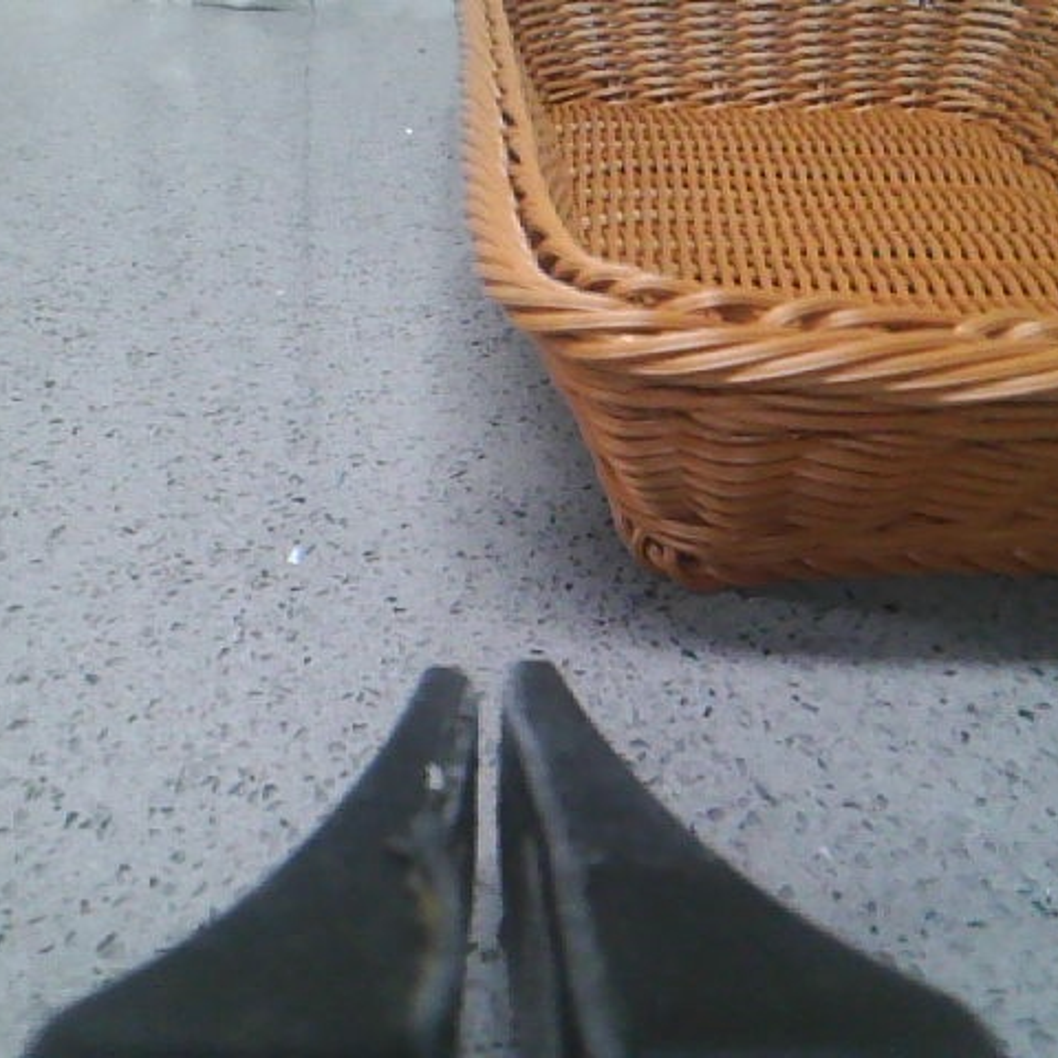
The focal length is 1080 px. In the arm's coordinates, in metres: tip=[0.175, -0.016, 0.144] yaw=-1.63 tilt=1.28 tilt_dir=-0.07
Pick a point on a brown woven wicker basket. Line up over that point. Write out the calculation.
Brown woven wicker basket: pixel (840, 263)
Where the gripper would land: (456, 987)
Gap right in the image: about 0.105 m
Gap up in the image: about 0.217 m
Image right, in the arm's axes = (cos(yaw), sin(yaw)) = (cos(-1.63), sin(-1.63)) = (-0.059, -0.998)
Image up, in the arm's axes = (-sin(yaw), cos(yaw)) = (0.998, -0.059)
Move = gap right * image right + gap up * image up = 0.105 * (-0.059, -0.998) + 0.217 * (0.998, -0.059) = (0.210, -0.118) m
Target = tip + move = (0.175, -0.016) + (0.210, -0.118) = (0.385, -0.134) m
Length of the move = sqrt(0.210^2 + (-0.118)^2) = 0.241 m
Lined up before moving (within 0.02 m)? 0.241 >= 0.02, so no
